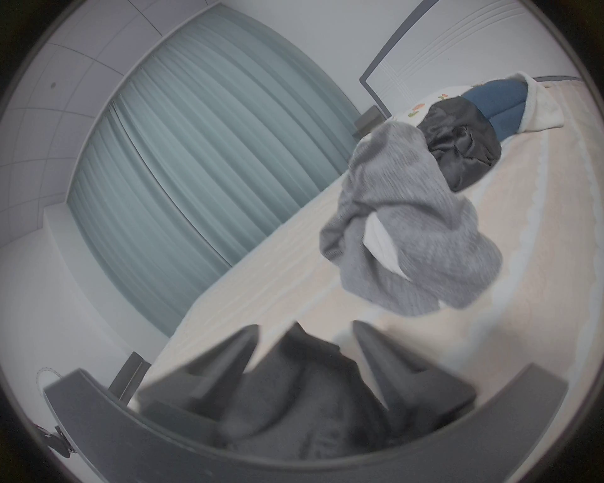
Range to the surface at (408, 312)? Roughly 102 millimeters.
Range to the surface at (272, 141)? Roughly 1125 millimeters.
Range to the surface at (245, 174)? Roughly 1173 millimeters.
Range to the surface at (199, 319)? Roughly 569 millimeters.
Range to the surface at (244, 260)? Roughly 954 millimeters.
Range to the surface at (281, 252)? Roughly 503 millimeters.
